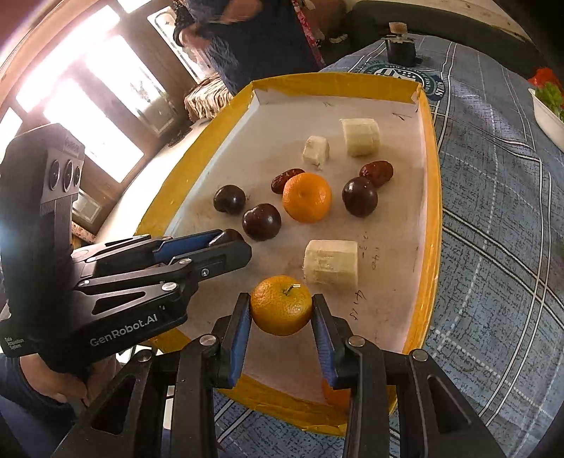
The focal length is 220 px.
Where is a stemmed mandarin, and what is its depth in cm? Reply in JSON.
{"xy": [281, 306], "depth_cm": 10.4}
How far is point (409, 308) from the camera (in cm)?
11.7
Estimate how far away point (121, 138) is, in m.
1.977
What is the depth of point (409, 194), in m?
0.150
